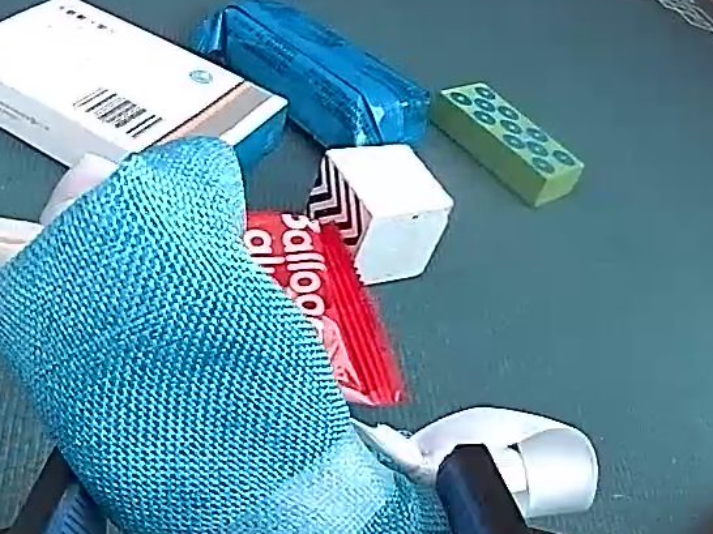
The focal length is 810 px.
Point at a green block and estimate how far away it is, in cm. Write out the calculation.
Position in the image: (508, 140)
Opposite edges: (444, 89), (568, 195)
Span in the image = sqrt((568 - 444)**2 + (195 - 89)**2) = 163 px
Actual span ~ 6.6 cm
Depth = focal length * actual span / span in the image = 810 * 6.6 / 163 = 32.8 cm
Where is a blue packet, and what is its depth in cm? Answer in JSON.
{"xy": [319, 68], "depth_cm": 28.5}
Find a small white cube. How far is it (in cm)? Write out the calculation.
Position in the image: (391, 205)
Opposite edges: (332, 151), (429, 263)
Span in the image = sqrt((429 - 332)**2 + (263 - 151)**2) = 148 px
Actual span ~ 4.5 cm
Depth = focal length * actual span / span in the image = 810 * 4.5 / 148 = 24.6 cm
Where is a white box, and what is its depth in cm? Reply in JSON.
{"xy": [103, 94], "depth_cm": 24.7}
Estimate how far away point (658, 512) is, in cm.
20.1
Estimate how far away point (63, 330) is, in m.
0.098
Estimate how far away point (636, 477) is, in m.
0.209
